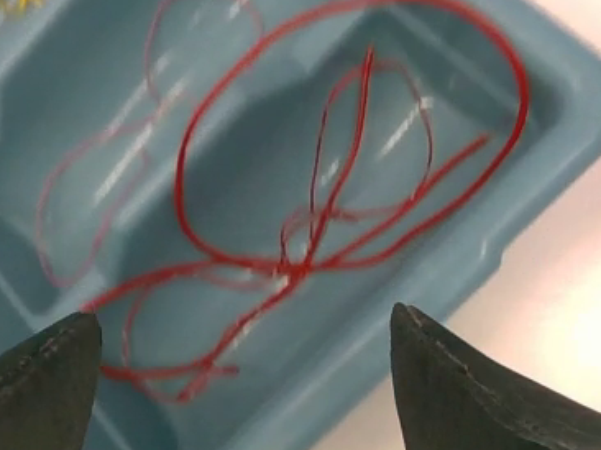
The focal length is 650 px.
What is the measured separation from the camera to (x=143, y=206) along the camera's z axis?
0.314 m

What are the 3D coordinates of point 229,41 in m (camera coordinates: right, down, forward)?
(-0.043, -0.110, 0.392)

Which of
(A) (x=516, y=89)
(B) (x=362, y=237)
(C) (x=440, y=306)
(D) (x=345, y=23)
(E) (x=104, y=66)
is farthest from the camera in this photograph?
(E) (x=104, y=66)

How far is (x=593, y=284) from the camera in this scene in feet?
1.064

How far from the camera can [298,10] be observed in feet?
1.251

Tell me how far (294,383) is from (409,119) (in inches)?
6.34

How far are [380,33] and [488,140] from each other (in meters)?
0.077

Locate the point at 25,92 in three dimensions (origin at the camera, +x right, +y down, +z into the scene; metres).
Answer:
(-0.158, -0.076, 0.364)

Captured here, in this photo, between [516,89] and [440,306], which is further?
[516,89]

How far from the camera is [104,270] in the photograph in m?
0.335

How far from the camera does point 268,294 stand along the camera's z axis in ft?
1.185

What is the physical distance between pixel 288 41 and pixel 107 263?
14.6cm

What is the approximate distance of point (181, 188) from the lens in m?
0.311

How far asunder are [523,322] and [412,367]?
225 mm

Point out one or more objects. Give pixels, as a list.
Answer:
- fainter red strand [68, 160]

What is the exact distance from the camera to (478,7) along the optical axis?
26.7cm

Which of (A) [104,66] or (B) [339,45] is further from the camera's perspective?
(A) [104,66]

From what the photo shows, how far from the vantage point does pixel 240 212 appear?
0.356 meters
